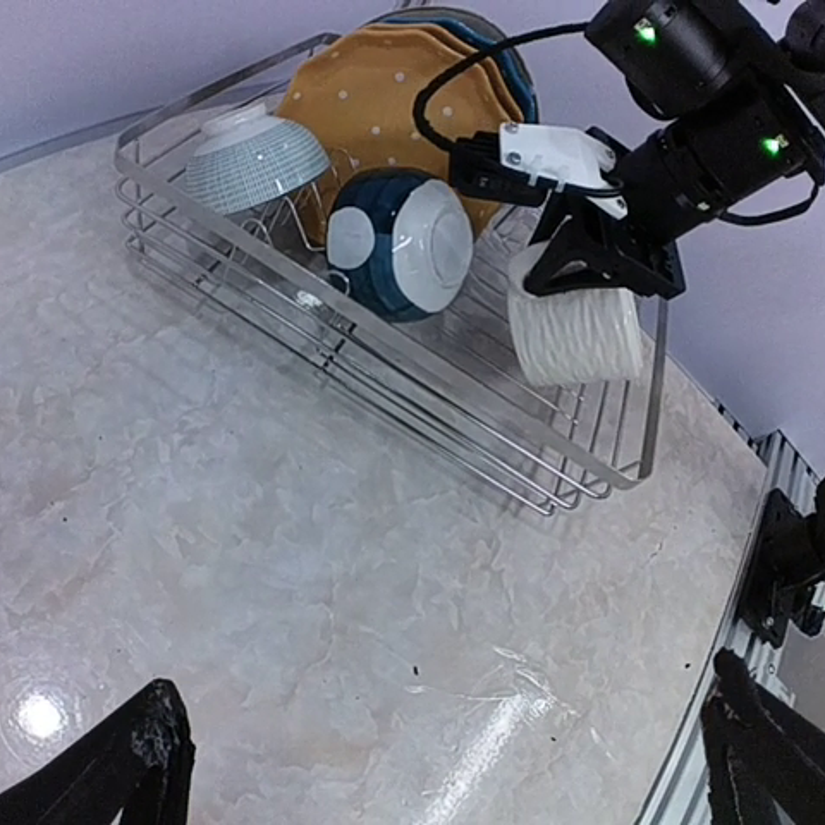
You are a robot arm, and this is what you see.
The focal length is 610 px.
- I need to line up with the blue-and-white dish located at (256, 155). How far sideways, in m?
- It's 0.116 m left.
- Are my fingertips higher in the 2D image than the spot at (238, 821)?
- Yes.
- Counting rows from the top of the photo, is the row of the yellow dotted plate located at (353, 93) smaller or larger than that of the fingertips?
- The row number is smaller for the yellow dotted plate located at (353, 93).
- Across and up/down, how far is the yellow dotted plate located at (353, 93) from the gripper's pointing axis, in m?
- The in-plane displacement from the gripper axis to the yellow dotted plate located at (353, 93) amounts to 0.064 m left and 0.123 m up.
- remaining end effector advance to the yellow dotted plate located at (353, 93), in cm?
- The yellow dotted plate located at (353, 93) is 42.6 cm ahead.
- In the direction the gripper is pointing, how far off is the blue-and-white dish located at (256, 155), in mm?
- Approx. 333 mm.
